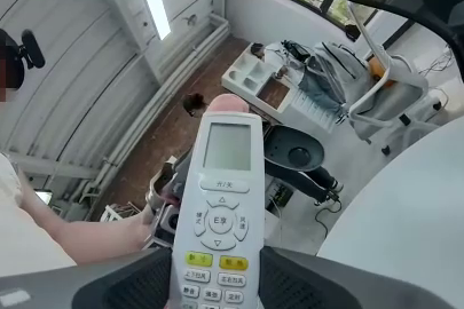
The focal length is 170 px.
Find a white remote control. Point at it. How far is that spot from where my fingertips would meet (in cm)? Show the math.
Where the fingertips would meet: at (208, 246), depth ≈ 10.7 cm
White remote control: at (220, 232), depth ≈ 9.4 cm
Forward = object depth - fingertip depth = 9.4 - 10.7 = -1.3 cm
Right of the fingertips ≈ 0.8 cm
Down from the fingertips ≈ -1.5 cm
Straight-line distance = sqrt(forward^2 + right^2 + down^2) = sqrt((-1.3)^2 + 0.8^2 + (-1.5)^2) = 2.1 cm
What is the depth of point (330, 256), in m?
0.276
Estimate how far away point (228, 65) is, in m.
3.187
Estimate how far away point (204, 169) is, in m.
0.106
